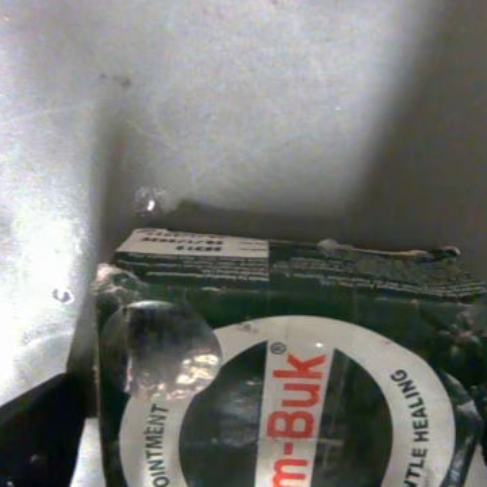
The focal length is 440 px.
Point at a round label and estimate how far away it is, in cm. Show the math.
Position in the image: (321, 411)
Edge pixels: (130, 401), (449, 401)
Apparent size = 449 - 130 = 319 px
Real size: about 5.0 cm
Distance from the camera = focal length * real size / apparent size = 440 * 5.0 / 319 = 6.9 cm
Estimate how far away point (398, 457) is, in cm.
7.2
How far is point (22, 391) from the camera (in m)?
0.094
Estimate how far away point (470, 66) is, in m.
0.076
